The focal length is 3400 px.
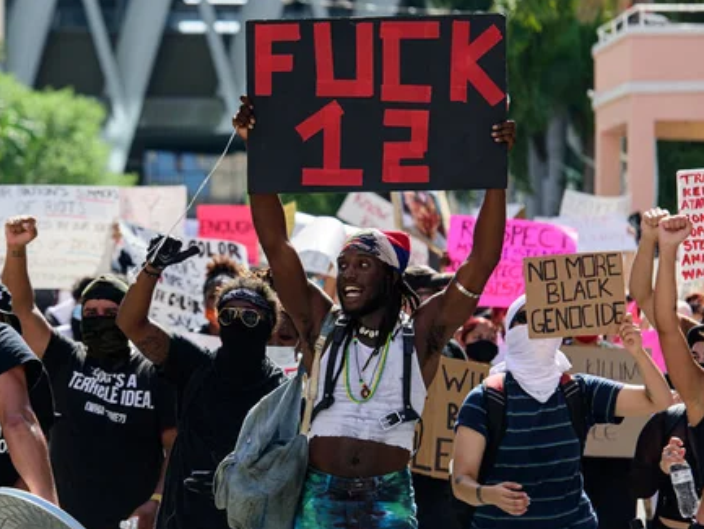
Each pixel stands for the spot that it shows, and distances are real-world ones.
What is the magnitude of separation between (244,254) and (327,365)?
35.3 feet

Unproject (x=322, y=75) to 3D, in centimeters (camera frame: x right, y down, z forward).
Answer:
(-10, -64, 1154)

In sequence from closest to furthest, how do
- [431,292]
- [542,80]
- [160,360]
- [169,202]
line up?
[160,360] < [431,292] < [169,202] < [542,80]

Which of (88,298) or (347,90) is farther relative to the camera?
(88,298)

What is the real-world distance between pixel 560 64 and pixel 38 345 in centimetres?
5235

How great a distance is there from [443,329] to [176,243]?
158 centimetres

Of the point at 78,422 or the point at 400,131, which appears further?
the point at 78,422

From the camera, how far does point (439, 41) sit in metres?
11.5

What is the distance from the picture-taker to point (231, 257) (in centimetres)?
2090

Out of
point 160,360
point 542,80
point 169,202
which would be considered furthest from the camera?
point 542,80

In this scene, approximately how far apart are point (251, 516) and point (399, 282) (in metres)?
0.98

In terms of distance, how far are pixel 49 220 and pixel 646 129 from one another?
24.7 m

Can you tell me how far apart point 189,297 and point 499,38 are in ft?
28.4

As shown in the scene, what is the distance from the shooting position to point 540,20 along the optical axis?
56.8 metres

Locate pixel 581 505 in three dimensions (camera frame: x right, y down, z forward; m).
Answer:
(0.82, 0.86, 12.16)

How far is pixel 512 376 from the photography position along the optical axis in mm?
12294

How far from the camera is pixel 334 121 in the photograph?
11542 millimetres

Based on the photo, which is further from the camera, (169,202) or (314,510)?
(169,202)

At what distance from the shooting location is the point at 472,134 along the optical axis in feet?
37.1

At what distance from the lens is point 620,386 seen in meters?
12.5

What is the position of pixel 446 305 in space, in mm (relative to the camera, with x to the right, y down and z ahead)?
(301, 130, 10883)

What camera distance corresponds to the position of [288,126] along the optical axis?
452 inches

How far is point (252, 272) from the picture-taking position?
48.4ft
